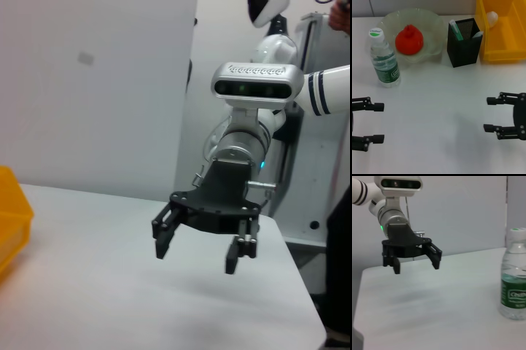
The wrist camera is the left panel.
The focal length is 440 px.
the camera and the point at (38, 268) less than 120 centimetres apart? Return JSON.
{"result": true}
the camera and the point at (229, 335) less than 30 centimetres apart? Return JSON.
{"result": false}
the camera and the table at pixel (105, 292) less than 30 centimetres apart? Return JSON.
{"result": false}
